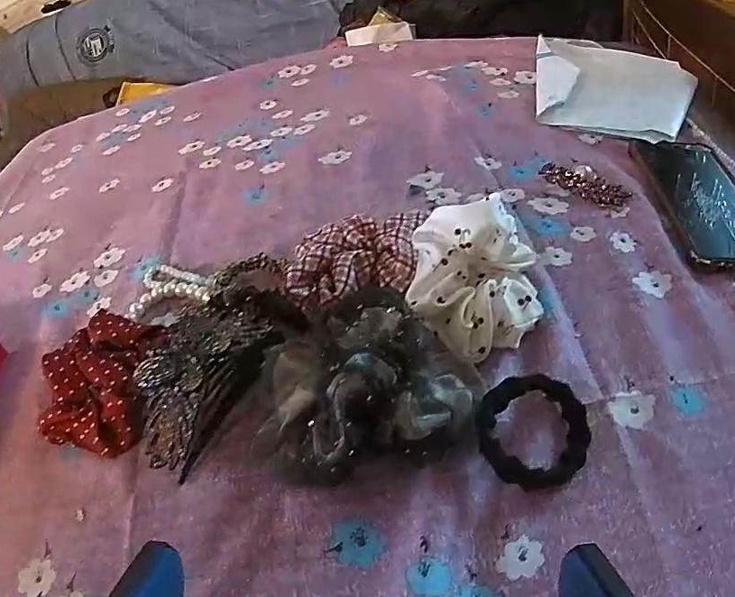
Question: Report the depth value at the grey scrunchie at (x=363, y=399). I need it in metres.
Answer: 0.222

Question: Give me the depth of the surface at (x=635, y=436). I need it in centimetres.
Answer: 23.4

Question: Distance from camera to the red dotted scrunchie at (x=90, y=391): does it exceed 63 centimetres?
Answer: No.

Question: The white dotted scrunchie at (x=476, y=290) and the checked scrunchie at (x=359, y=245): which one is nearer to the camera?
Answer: white dotted scrunchie

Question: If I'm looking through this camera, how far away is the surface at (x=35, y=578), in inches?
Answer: 8.7

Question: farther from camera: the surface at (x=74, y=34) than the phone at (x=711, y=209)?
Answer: Yes.

